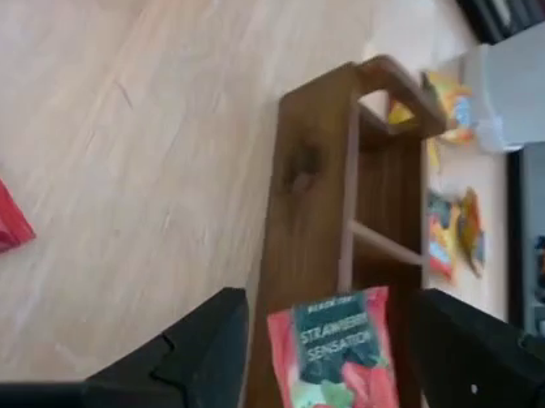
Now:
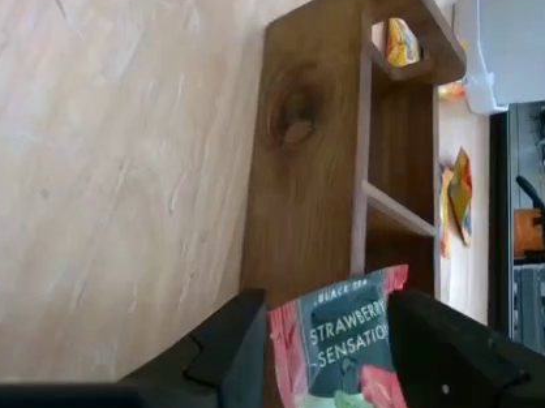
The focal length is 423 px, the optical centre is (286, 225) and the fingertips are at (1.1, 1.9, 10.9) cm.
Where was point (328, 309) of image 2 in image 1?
[316, 318]
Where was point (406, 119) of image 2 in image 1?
[400, 167]
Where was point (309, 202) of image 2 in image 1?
[309, 236]
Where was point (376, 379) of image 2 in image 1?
[356, 373]
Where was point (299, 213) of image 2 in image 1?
[301, 244]
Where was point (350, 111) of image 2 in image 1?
[340, 166]
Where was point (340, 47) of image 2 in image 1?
[334, 116]
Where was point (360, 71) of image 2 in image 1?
[348, 134]
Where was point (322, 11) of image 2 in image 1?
[323, 86]
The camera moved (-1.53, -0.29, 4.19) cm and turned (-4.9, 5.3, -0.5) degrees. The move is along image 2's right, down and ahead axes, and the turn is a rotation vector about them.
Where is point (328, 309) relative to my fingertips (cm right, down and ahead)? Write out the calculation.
Match in image 1: (316, 318)
Lens distortion: small
Without the rotation = (316, 318) rotated by (4.9, -5.3, 0.5) degrees = (276, 281)
Shift in x = 276 − 328 = -52 px
Pixels from centre = 276 − 286 = -10 px
Depth = (focal length × move right − pixels from centre × move ahead) ÷ shift = (423 × (-1.53) − (-10) × 4.19) ÷ (-52) = (-647.19 − (-41.9)) ÷ (-52) = -605.29 ÷ (-52) = 11.6 cm
Right of the camera = (x − centre x) × depth ÷ focal length = (328 − 286) × 11.6 ÷ 423 = 1.2 cm
Down from the camera = (y − centre y) × depth ÷ focal length = (309 − 225) × 11.6 ÷ 423 = 2.3 cm
Offset = (right, down, depth) − fingertips = (1.2, 2.3, 11.6) − (1.1, 1.9, 10.9) = (0.1, 0.4, 0.7) cm
Would closing now pinch that exact spot? yes
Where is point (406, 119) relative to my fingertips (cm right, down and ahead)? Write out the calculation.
Match in image 1: (400, 167)
Lens distortion: small
Without the rotation = (400, 167) rotated by (4.9, -5.3, 0.5) degrees = (361, 132)
Shift in x = 361 − 406 = -45 px
Pixels from centre = 361 − 286 = 75 px
Depth = (focal length × move right − pixels from centre × move ahead) ÷ shift = (423 × (-1.53) − 75 × 4.19) ÷ (-45) = (-647.19 − 314.25) ÷ (-45) = -961.44 ÷ (-45) = 21.4 cm
Right of the camera = (x − centre x) × depth ÷ focal length = (406 − 286) × 21.4 ÷ 423 = 6.1 cm
Down from the camera = (y − centre y) × depth ÷ focal length = (119 − 225) × 21.4 ÷ 423 = -5.4 cm
Offset = (right, down, depth) − fingertips = (6.1, -5.4, 21.4) − (1.1, 1.9, 10.9) = (5.0, -7.3, 10.5) cm
Would closing now pinch that exact spot? no
